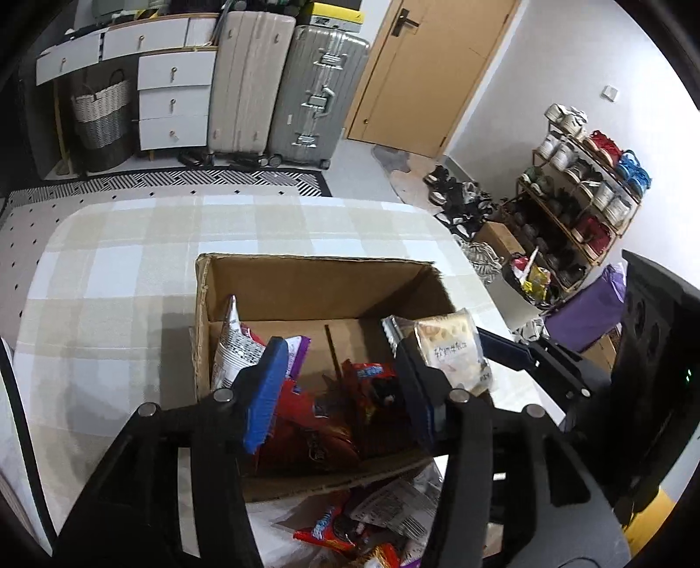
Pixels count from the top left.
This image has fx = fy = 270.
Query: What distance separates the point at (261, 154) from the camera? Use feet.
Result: 4.3 feet
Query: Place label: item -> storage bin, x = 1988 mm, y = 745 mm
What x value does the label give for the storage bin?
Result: The label gives an x value of 1988 mm.
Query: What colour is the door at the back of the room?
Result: Light brown
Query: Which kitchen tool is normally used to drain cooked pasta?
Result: A colander
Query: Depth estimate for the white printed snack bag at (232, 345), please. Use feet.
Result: 0.6 feet
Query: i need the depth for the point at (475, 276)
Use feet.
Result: 1.5 feet
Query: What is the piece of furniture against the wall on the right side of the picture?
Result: A shoe rack
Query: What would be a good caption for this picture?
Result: Gripper over a box of packaged snacks
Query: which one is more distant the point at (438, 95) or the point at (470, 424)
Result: the point at (438, 95)
